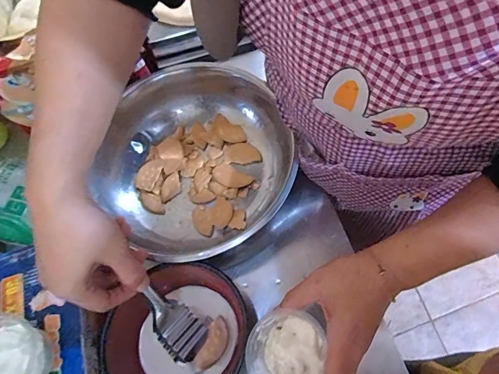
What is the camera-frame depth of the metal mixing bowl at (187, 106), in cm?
48.4
